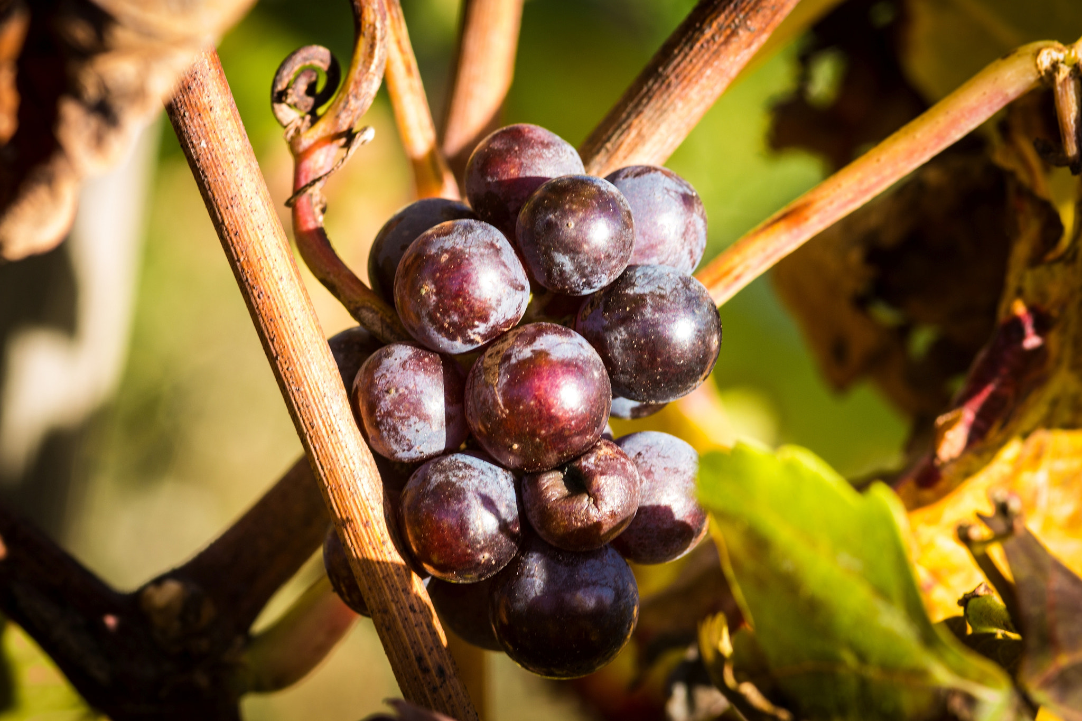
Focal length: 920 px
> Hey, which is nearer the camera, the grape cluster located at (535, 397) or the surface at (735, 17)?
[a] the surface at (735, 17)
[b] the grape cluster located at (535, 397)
b
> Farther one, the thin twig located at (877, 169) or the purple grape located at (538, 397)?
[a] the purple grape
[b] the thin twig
b
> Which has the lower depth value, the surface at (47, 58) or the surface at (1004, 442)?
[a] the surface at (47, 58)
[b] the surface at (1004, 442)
a
